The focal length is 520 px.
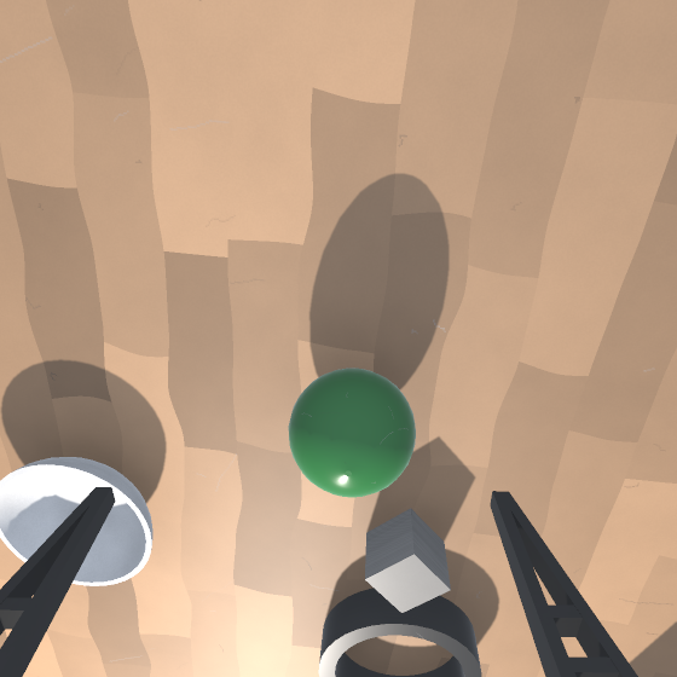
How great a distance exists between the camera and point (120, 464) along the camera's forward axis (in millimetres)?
281

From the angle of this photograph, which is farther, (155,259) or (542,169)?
(155,259)

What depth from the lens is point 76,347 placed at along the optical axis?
250 millimetres

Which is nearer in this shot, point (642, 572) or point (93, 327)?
point (93, 327)

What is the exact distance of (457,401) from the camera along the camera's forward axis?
24.7cm

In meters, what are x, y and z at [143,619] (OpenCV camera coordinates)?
(-0.127, 0.183, 0.337)

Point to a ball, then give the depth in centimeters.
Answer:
(352, 432), 19.9 centimeters

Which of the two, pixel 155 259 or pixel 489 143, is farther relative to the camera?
pixel 155 259

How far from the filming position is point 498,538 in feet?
0.93

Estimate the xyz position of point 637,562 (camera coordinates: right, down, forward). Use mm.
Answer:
(164, 123, 283)

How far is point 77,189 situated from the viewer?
21.6 centimetres

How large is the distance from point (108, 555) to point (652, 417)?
295 millimetres

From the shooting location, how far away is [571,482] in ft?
0.86

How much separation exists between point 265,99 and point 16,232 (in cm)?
12.6

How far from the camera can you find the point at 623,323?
0.22m

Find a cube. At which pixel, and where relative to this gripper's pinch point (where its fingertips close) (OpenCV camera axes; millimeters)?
[406, 561], offset (41, 75, 142)

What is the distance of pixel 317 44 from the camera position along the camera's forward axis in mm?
187

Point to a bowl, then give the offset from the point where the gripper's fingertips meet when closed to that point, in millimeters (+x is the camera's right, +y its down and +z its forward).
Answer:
[57,497], offset (-149, 55, 178)

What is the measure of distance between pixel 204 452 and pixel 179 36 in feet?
0.62

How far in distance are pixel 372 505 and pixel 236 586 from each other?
0.11 m
